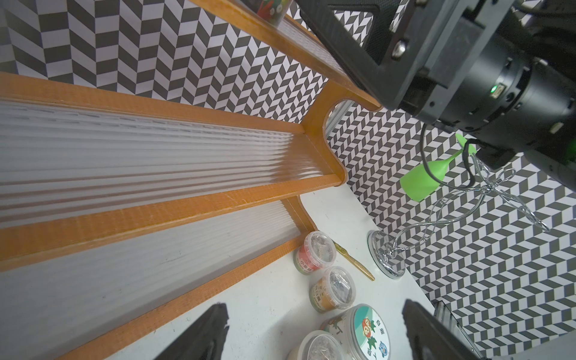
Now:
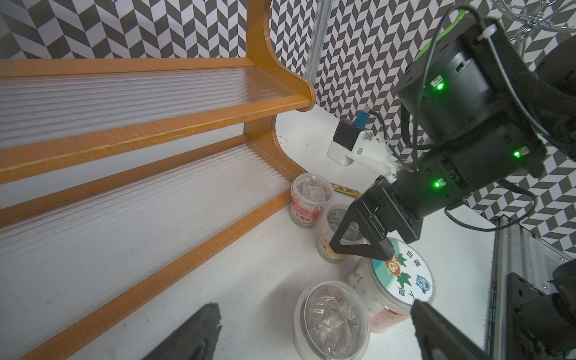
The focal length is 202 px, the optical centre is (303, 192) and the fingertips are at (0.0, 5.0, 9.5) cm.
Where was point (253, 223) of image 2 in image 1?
[268, 260]
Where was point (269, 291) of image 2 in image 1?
[269, 326]
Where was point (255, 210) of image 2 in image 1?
[272, 250]
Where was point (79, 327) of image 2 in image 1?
[130, 327]
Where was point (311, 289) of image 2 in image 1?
[312, 338]
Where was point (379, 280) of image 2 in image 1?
[357, 338]
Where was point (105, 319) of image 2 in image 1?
[150, 324]
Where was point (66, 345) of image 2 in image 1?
[118, 342]
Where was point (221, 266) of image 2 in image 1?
[237, 294]
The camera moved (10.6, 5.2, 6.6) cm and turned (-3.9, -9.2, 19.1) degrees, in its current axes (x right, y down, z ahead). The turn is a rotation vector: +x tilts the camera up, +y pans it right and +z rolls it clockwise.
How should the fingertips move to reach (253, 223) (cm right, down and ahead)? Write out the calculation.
Match in image 1: (268, 260)
Lens distortion: small
With the camera's turn undone = (268, 260) rotated by (3.9, 9.2, -19.1) degrees = (322, 247)
Disparity in x = 322 - 253 = 69 px
Pixels from centre = 322 - 303 = 19 px
Depth = (focal length * move right - pixels from centre * move ahead) / disparity = (202 * 10.6 - 19 * 6.6) / 69 = (2141.2 - 125.4) / 69 = 2015.8 / 69 = 29.2 cm
Right of the camera: about -7.3 cm
Down from the camera: about 4.2 cm
From the fingertips = (right, down, depth) - fingertips = (-7.3, 4.2, 29.2) - (0.0, 5.0, 9.5) = (-7.3, -0.8, 19.7) cm
Between the fingers? no
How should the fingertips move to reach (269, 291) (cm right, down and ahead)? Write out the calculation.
Match in image 1: (269, 326)
Lens distortion: small
With the camera's turn undone = (269, 326) rotated by (3.9, 9.2, -19.1) degrees = (343, 306)
Disparity in x = 343 - 269 = 74 px
Pixels from centre = 343 - 303 = 40 px
Depth = (focal length * move right - pixels from centre * move ahead) / disparity = (202 * 10.6 - 40 * 6.6) / 74 = (2141.2 - 264) / 74 = 1877.2 / 74 = 25.4 cm
Right of the camera: about -4.4 cm
Down from the camera: about 11.7 cm
From the fingertips = (right, down, depth) - fingertips = (-4.4, 11.7, 25.4) - (0.0, 5.0, 9.5) = (-4.4, 6.7, 15.9) cm
Between the fingers? no
